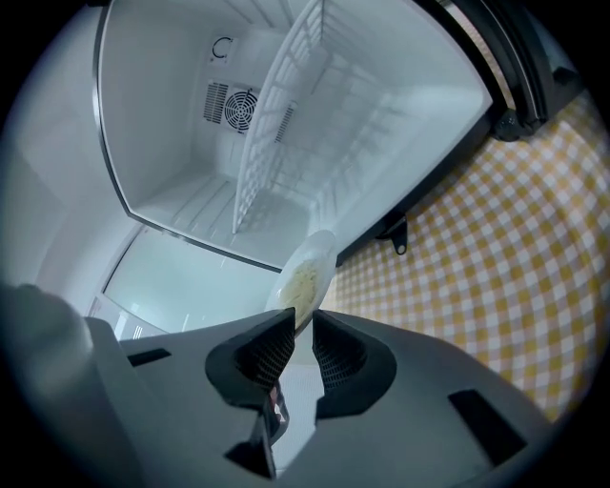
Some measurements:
Input: Which lies at the greater depth: the surface at (314, 172) or the surface at (407, 318)? Reply in plain English.
Output: That would be the surface at (314, 172).
Input: I need the actual distance from the surface at (375, 294) to the surface at (220, 217), not the on-screen one. In millimeters, please. Reply in plain English.
Output: Somewhere around 318mm.
Input: Camera-to-surface at (218, 185) range in millimeters? Reply in plain English.
Output: Depth: 316mm.
Input: Order the surface at (220, 217) and the surface at (375, 294) by distance to the camera: which is closest? Reply in plain English.
Output: Looks like the surface at (375, 294).
Input: What distance is the surface at (214, 150) from the camera at in millimeters? Reply in plain English.
Output: Close to 290mm.
Input: How much distance separates the camera from the surface at (345, 269) in millimeters? Reply in plain English.
Output: That's 286mm.
